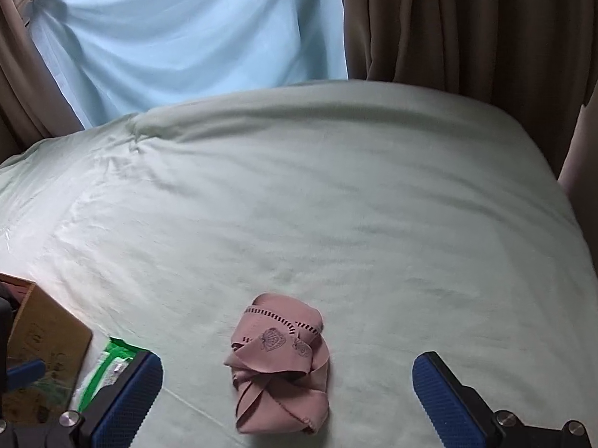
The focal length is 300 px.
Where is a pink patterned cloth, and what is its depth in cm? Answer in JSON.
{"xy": [278, 359], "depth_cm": 18.5}
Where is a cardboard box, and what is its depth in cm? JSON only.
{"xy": [44, 331], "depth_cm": 20.4}
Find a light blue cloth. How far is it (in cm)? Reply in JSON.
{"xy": [165, 22], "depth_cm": 60.6}
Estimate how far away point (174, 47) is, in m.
0.672
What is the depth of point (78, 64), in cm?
74.6
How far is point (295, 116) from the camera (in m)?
0.428
